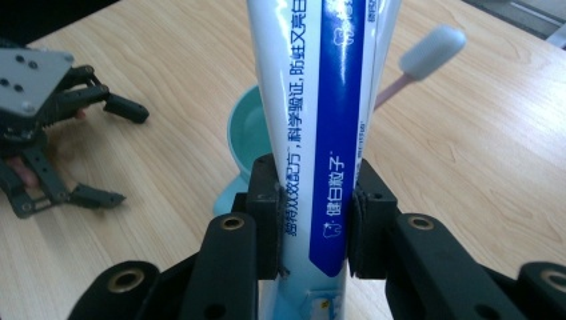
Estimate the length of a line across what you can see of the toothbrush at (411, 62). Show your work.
Actual size ≈ 1.5 cm
Edges: (404, 54), (424, 78)
Size in the image = √((424 - 404)² + (78 - 54)²) = 31 px
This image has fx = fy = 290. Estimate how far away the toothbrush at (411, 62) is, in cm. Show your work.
Distance = focal length · actual size / size in the image = 290 · 1.5 / 31 = 14.0 cm
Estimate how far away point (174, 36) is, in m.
0.38
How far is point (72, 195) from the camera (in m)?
0.23
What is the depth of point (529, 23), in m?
1.22
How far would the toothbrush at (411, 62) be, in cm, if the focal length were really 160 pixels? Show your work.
Distance = focal length · actual size / size in the image = 160 · 1.5 / 31 = 7.7 cm
